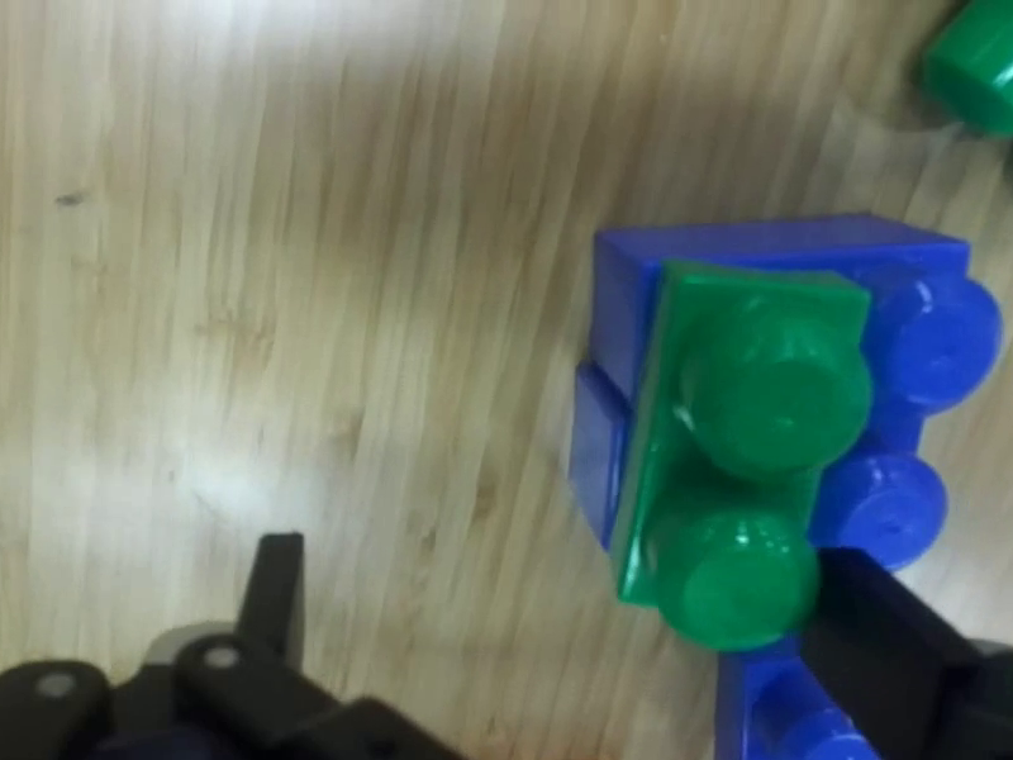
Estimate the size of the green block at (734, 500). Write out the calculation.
Actual span ≈ 6.2 cm
Endpoints: (706, 646), (779, 274)
Span in the image = √((779 - 706)² + (646 - 274)²) = 379 px
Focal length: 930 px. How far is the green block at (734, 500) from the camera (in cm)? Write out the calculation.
Distance = focal length · actual span / span in the image = 930 · 6.2 / 379 = 15.2 cm
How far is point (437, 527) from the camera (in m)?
0.24
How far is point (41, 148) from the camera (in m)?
0.20
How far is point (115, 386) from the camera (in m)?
0.22
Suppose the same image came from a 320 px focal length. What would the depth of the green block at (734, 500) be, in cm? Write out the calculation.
Distance = focal length · actual span / span in the image = 320 · 6.2 / 379 = 5.2 cm
